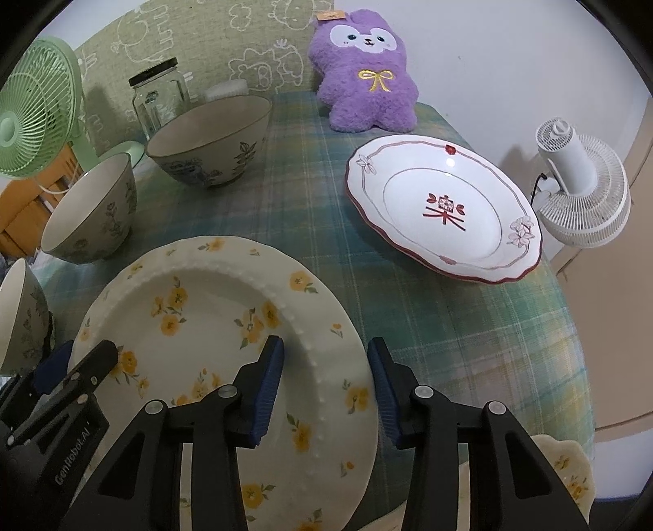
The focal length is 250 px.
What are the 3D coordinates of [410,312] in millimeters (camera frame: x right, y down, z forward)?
(56, 22, 156)

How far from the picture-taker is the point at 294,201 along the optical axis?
8.29 inches

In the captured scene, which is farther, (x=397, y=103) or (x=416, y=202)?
(x=397, y=103)

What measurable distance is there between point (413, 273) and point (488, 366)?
0.09m

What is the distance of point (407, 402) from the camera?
0.246 feet

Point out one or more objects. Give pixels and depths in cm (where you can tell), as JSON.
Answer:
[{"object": "plaid tablecloth", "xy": [427, 318], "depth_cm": 15.3}, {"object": "white fan", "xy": [583, 192]}]

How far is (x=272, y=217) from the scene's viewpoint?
0.660 feet

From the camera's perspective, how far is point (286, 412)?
0.366 feet

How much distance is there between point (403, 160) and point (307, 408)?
0.735 ft

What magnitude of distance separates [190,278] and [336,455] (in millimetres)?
125

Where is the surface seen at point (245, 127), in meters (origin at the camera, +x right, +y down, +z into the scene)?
(-0.061, -0.117, 0.161)

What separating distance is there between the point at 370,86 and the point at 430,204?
171 millimetres

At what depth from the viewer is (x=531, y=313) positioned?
0.15 m

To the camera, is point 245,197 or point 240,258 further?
point 245,197

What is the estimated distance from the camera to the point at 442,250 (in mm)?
176

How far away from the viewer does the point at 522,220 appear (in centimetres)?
16.7

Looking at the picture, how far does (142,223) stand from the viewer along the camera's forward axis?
20.9 centimetres

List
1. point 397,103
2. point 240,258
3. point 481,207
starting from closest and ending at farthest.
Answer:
1. point 240,258
2. point 481,207
3. point 397,103
